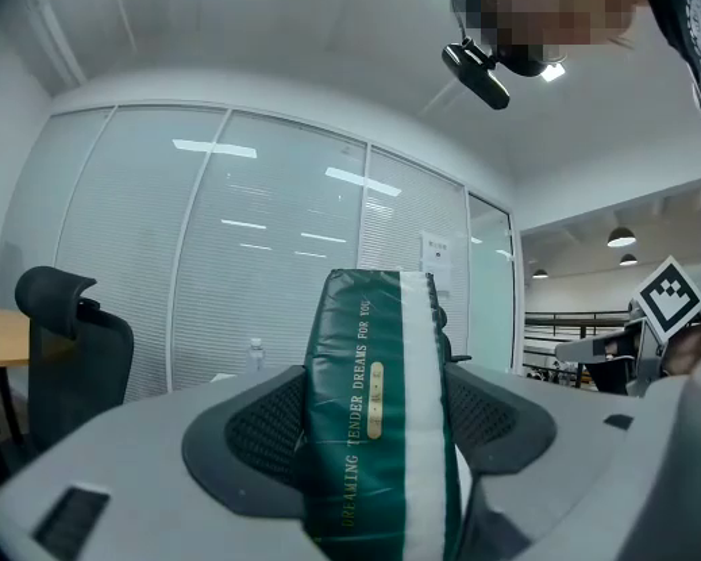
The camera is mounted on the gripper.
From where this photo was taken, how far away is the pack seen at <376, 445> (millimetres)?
68mm.
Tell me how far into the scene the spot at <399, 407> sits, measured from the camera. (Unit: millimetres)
76mm.
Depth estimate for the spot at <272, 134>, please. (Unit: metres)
1.228m.
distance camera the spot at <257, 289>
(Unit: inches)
44.8in.
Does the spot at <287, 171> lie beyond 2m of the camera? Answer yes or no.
No.
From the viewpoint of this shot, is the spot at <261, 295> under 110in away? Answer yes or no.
Yes.
